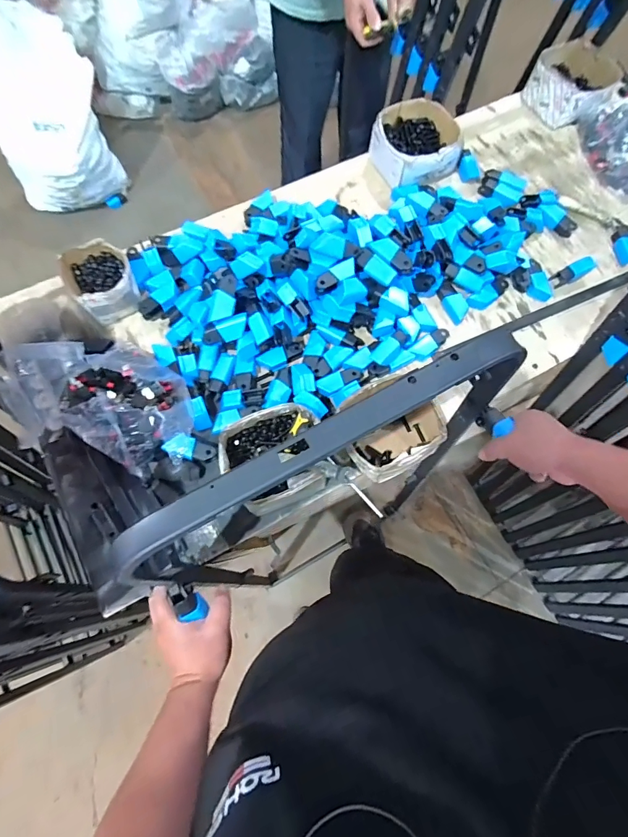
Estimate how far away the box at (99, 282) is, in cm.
74.5
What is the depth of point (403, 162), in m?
0.839
